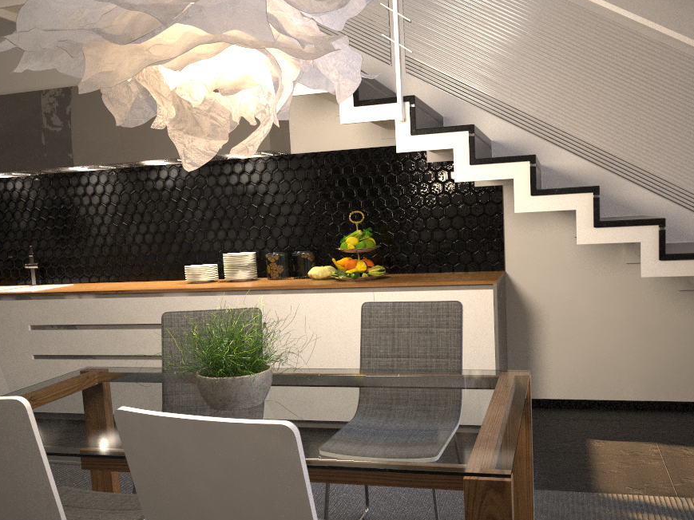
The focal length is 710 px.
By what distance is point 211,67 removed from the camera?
2.00 metres

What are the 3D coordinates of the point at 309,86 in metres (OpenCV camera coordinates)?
(-0.13, -0.61, 2.56)

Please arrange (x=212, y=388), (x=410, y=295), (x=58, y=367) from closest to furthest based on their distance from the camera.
(x=212, y=388), (x=410, y=295), (x=58, y=367)

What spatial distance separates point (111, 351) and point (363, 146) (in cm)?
212

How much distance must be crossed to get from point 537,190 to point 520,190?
3.4 inches

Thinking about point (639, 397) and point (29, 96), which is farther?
point (29, 96)

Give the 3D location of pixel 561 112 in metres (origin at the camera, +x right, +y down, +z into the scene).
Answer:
(1.02, -0.70, 3.39)

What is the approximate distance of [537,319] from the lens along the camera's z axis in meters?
4.41

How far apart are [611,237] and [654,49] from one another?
87 cm

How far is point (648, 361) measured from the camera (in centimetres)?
424

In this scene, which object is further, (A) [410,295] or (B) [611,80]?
(A) [410,295]

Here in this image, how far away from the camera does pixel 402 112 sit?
3619mm

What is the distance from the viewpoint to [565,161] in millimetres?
4296

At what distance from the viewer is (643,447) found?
3.60m

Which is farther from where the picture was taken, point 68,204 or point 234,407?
point 68,204

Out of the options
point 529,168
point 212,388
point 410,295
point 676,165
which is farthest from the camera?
point 410,295

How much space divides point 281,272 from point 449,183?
4.04 ft

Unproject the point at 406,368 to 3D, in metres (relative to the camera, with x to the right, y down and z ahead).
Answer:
(0.24, 0.44, 2.86)

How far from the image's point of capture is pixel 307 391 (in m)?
2.29

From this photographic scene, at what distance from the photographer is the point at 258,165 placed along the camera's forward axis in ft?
15.9

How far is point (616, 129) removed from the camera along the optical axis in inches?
131

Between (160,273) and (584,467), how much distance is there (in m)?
3.20

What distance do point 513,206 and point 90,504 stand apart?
311 cm
